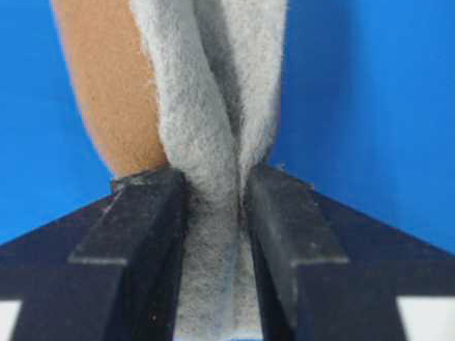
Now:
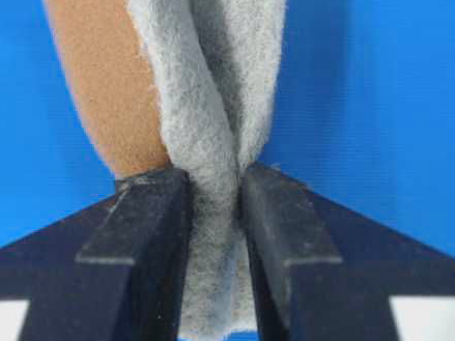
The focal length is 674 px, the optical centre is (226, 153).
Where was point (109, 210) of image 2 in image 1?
on the gripper
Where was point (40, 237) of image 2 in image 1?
on the gripper
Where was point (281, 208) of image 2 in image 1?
on the gripper
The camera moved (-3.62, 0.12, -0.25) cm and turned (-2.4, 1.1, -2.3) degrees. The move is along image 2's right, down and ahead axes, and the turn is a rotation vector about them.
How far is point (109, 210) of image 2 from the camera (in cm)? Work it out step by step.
Match in image 1: it moves with the camera, so can't triangulate
Depth by eye: about 10.8 cm
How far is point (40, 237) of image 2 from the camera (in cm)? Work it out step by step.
Match in image 1: it moves with the camera, so can't triangulate
Depth by eye: about 9.4 cm
